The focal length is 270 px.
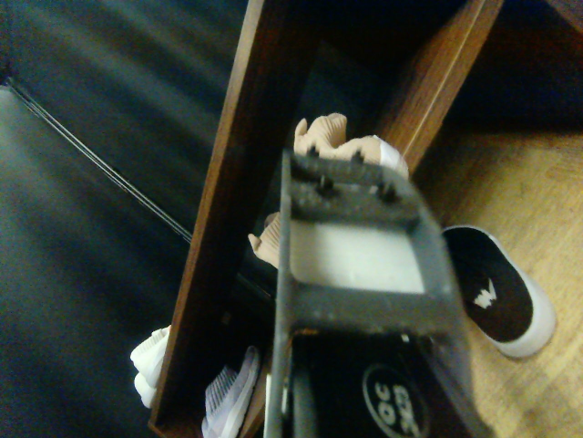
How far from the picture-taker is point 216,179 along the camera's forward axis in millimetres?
238

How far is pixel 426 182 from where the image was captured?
35.5cm
